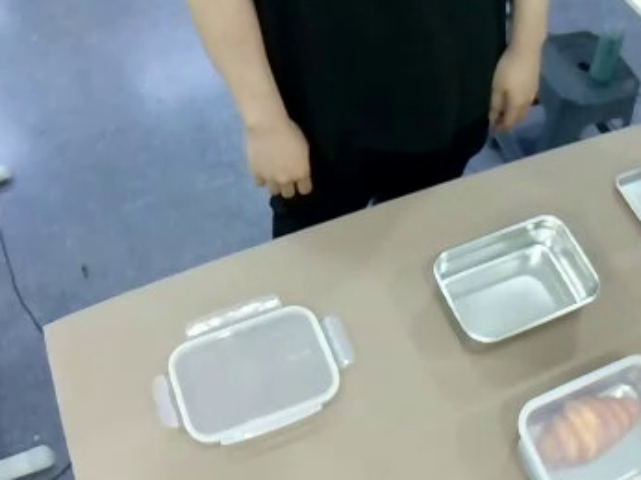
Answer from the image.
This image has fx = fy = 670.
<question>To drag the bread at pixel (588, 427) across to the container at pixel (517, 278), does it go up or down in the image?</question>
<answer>up</answer>
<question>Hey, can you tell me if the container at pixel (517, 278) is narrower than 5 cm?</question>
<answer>no</answer>
